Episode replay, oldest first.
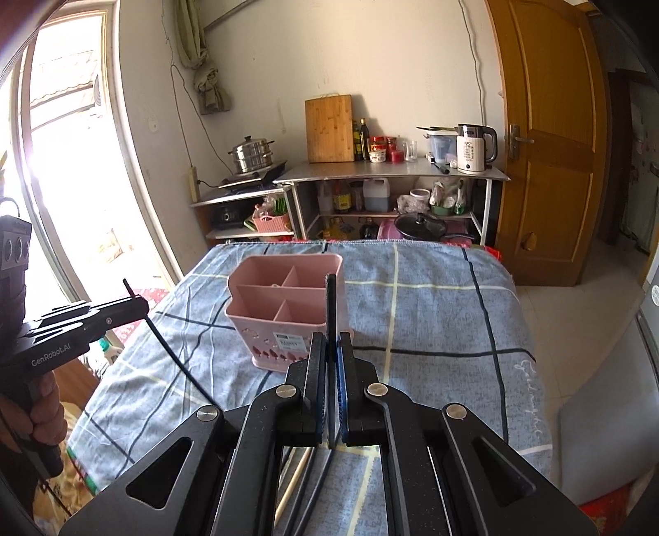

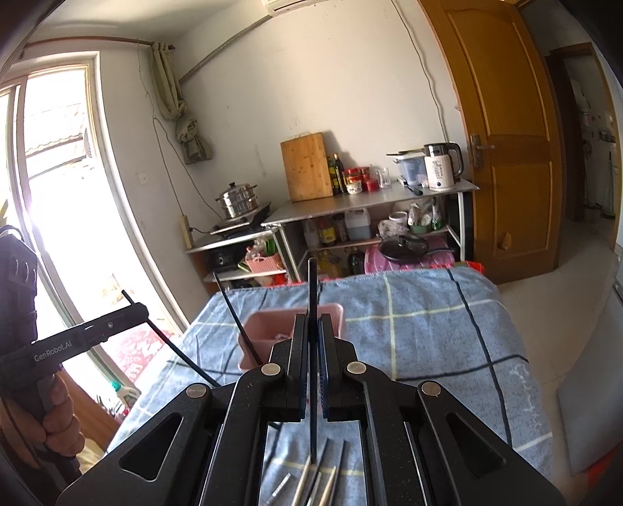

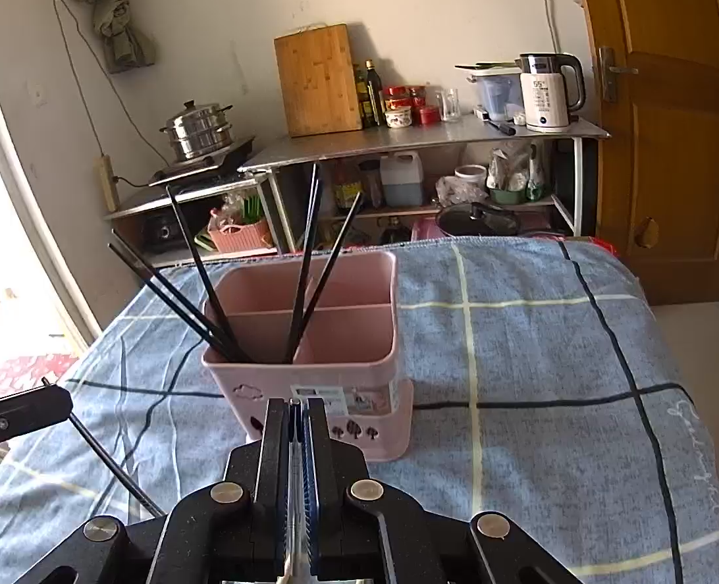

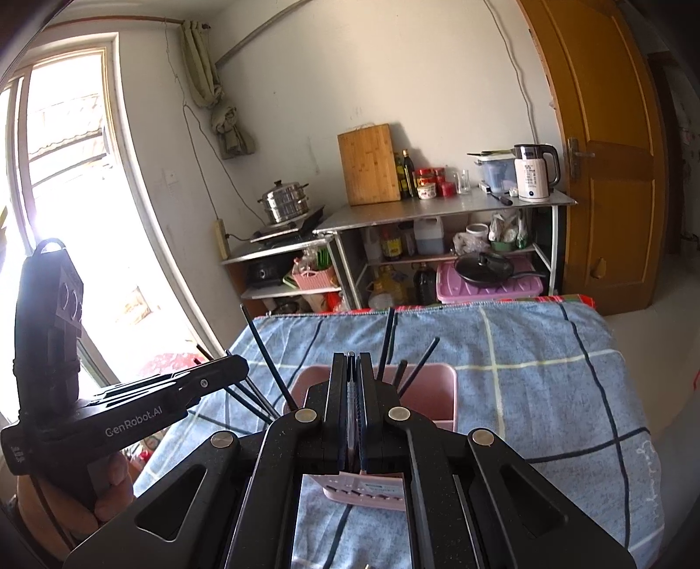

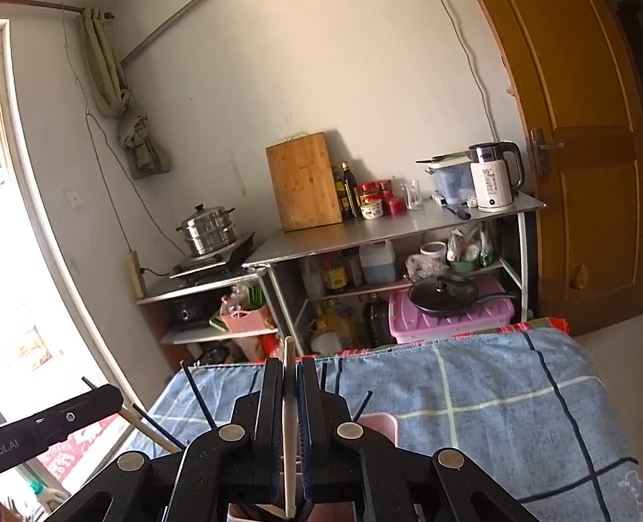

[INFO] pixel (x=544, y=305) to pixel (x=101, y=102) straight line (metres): 2.4
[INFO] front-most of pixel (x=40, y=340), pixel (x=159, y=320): pixel (x=159, y=320)
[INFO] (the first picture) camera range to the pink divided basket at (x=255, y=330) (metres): 0.3
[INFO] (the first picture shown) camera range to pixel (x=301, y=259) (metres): 0.3
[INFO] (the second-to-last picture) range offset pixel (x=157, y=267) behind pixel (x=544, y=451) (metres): 1.0
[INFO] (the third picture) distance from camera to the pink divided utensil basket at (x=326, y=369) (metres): 0.3
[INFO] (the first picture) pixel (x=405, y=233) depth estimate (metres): 1.3
